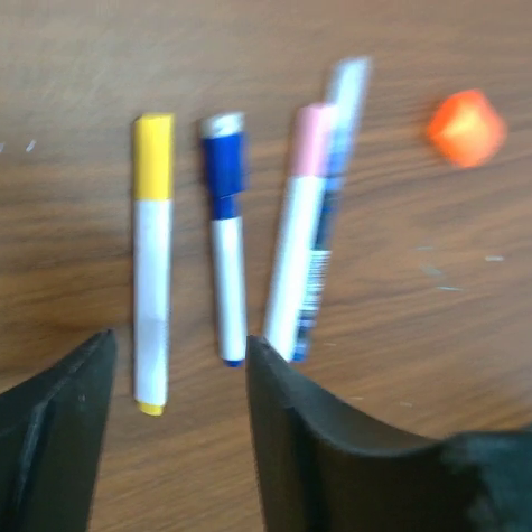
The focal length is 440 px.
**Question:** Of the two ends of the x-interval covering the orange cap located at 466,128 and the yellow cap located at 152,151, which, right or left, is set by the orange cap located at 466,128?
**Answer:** Right

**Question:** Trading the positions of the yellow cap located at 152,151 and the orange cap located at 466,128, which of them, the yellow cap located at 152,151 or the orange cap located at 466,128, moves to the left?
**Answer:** The orange cap

